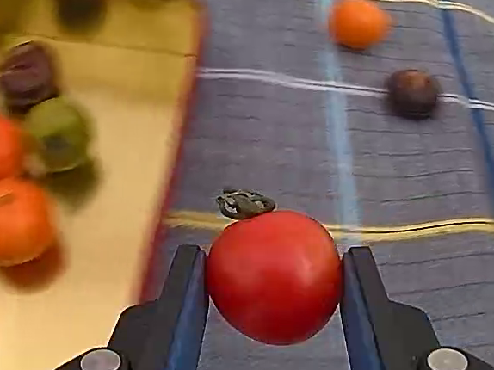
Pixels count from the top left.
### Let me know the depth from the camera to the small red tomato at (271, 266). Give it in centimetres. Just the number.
10.8

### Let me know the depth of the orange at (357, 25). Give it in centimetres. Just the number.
35.8

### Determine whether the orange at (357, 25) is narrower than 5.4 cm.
Yes

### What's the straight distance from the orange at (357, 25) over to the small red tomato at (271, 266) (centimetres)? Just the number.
27.5

